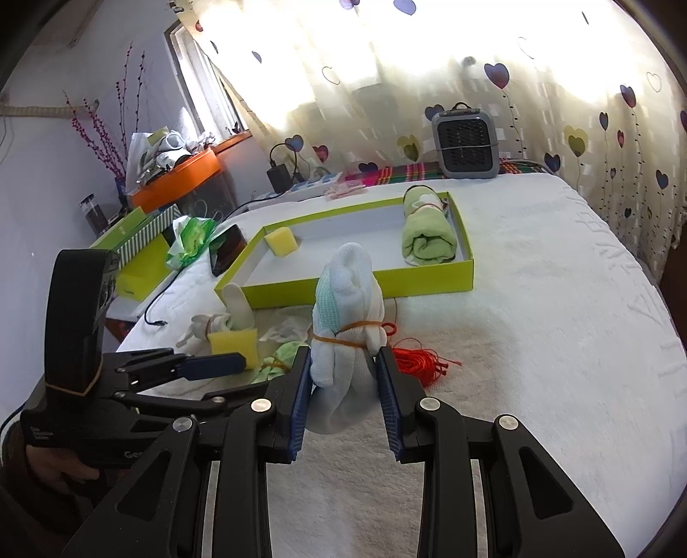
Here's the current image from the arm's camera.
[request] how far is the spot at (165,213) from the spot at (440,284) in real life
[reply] I'd say 603 mm.
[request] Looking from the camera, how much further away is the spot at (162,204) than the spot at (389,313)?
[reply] Looks like 342 mm.
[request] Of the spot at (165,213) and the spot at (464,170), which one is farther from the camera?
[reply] I think the spot at (165,213).
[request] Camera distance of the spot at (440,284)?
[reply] Approximately 214 mm.
